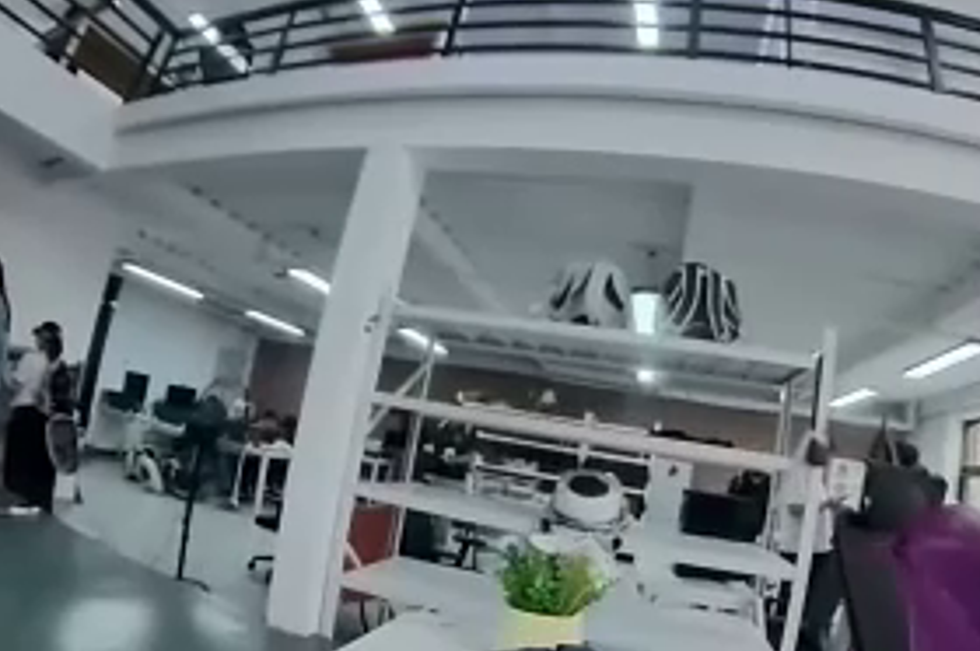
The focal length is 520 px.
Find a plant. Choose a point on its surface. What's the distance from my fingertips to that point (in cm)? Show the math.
Where the fingertips would meet: pixel (588, 620), depth ~ 11.0 cm
Plant: pixel (547, 582), depth ~ 67.7 cm
Forward = object depth - fingertip depth = 67.7 - 11.0 = 56.7 cm
Right of the fingertips ~ -1.4 cm
Down from the fingertips ~ 22.0 cm
Distance = sqrt(forward**2 + right**2 + down**2) = sqrt(56.7**2 + (-1.4)**2 + 22.0**2) = 60.8 cm
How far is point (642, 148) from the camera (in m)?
2.15
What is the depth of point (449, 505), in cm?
220.9
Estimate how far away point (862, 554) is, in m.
1.08
